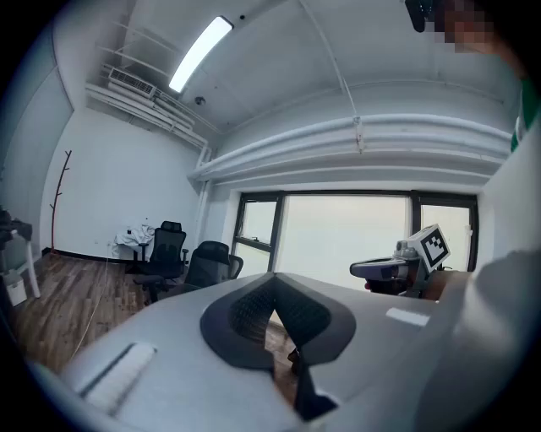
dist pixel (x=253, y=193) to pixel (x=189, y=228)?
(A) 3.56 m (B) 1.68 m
(B)
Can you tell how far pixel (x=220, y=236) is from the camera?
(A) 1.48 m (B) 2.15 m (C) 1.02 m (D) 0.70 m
(B)
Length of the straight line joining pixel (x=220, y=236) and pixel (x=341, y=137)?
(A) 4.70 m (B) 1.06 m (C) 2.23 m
(C)
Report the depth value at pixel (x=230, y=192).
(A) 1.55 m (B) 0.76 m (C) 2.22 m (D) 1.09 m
(C)
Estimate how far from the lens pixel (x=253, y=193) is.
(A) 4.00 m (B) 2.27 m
(B)
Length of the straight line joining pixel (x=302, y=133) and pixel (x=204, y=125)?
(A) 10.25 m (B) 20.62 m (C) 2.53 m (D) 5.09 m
(C)
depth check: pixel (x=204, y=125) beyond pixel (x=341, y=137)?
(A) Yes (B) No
(A)
